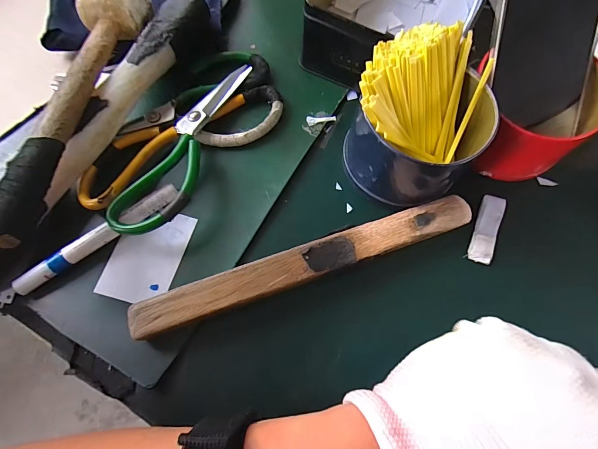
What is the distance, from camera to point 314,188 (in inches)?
12.05

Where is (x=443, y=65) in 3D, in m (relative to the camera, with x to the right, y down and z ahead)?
(0.105, -0.116, 0.252)

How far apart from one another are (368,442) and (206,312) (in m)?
0.147

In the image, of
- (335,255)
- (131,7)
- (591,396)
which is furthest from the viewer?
(131,7)

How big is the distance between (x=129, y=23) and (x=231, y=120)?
0.426 feet

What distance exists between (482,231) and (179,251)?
0.255 meters

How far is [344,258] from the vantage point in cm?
26.5

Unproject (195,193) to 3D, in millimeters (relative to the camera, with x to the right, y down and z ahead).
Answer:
(-96, -29, 309)

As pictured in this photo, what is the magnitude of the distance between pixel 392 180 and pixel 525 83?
0.524ft

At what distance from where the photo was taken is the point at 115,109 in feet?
0.961

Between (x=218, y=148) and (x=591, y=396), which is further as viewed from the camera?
(x=218, y=148)

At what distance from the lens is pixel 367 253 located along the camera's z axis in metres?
0.268

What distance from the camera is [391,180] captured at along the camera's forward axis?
0.286 metres

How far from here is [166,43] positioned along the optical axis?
309 mm

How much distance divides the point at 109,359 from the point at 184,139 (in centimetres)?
18.7

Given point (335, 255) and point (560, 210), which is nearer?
point (335, 255)

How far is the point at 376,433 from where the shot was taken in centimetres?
13.9

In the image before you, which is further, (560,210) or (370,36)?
(560,210)

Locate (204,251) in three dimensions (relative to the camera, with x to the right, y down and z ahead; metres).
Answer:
(-0.081, 0.023, 0.287)

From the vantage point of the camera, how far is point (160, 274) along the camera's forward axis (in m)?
0.278

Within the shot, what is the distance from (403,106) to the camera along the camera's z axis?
255mm

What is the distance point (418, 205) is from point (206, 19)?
0.894 ft

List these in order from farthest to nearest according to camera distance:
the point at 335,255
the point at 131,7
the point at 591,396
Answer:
1. the point at 131,7
2. the point at 335,255
3. the point at 591,396
